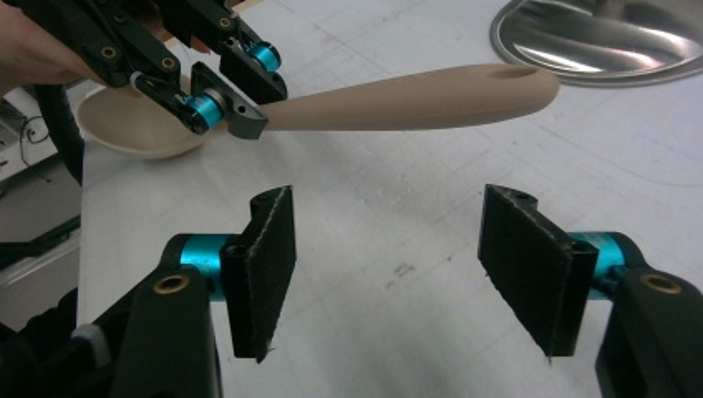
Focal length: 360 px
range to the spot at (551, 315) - 7.5 centimetres
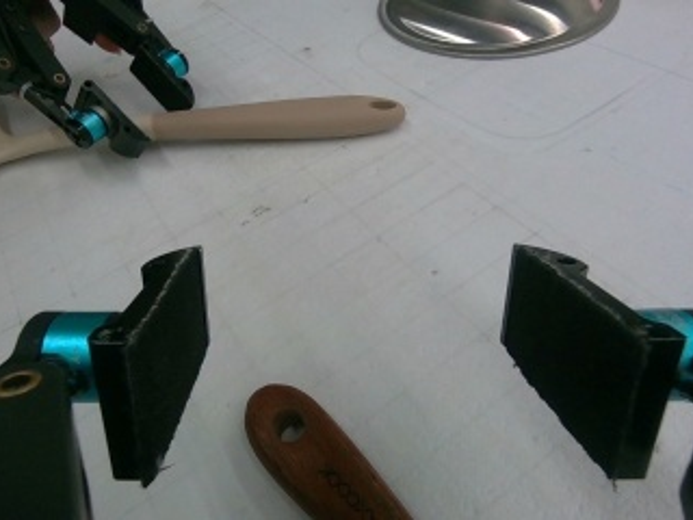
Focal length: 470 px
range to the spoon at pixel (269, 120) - 23.4 centimetres
